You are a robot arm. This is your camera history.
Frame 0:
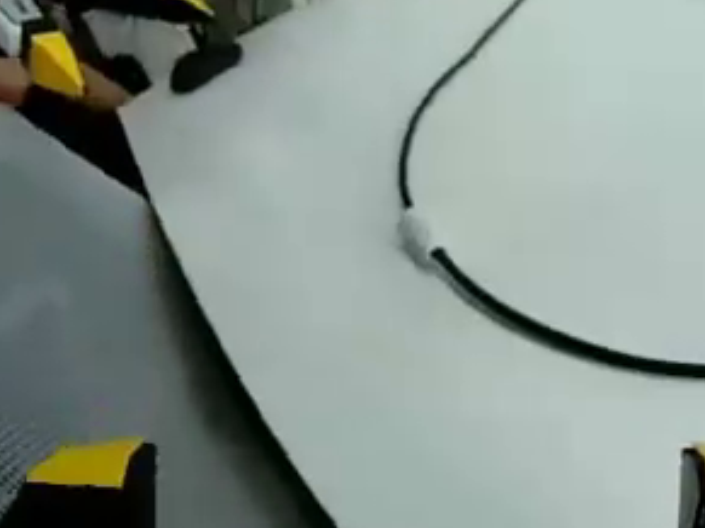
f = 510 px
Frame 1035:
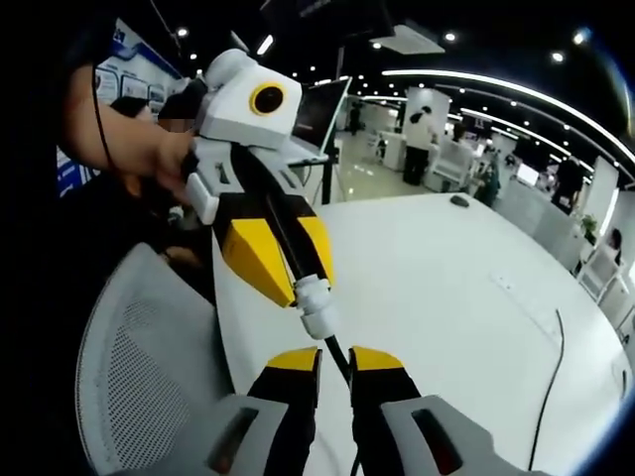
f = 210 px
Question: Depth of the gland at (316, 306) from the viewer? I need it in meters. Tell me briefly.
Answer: Roughly 0.100 m.

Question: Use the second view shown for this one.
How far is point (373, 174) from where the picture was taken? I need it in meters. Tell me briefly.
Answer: Approximately 3.607 m.

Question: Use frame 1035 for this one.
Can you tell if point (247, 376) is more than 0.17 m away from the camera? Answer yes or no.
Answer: Yes

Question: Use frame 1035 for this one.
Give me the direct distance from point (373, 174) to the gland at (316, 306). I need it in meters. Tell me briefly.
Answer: roughly 3.854 m

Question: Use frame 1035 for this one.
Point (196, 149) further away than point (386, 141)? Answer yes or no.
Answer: No

